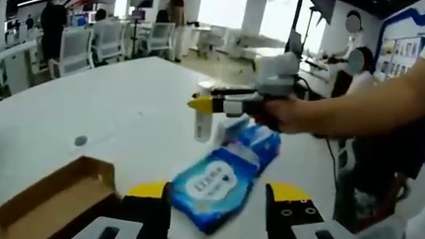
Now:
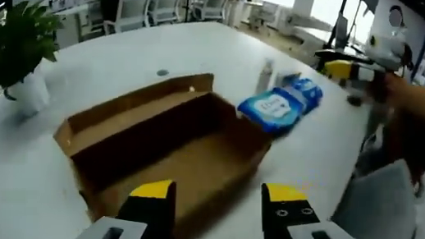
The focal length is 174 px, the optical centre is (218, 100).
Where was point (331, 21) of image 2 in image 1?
[281, 37]
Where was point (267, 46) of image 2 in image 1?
[210, 80]
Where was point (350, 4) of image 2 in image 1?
[302, 16]
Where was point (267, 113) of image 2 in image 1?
[203, 199]
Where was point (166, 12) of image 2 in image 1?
[111, 47]
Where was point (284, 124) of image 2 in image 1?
[227, 210]
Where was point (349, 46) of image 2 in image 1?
[304, 61]
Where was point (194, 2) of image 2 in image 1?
[141, 33]
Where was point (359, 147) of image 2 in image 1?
[335, 194]
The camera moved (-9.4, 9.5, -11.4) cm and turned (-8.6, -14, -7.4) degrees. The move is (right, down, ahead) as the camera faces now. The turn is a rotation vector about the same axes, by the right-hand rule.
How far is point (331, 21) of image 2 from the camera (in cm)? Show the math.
In image 1: (281, 37)
Lens distortion: too large to triangulate
Depth by eye ≈ 347.9 cm
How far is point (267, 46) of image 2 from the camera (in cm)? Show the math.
In image 1: (210, 80)
Lens distortion: small
Corrected for the turn = (210, 80) rotated by (8.6, 14, 7.4) degrees = (258, 54)
Disparity in x = 258 - 267 = -9 px, too small to triangulate
Depth by eye ≈ 95.0 cm
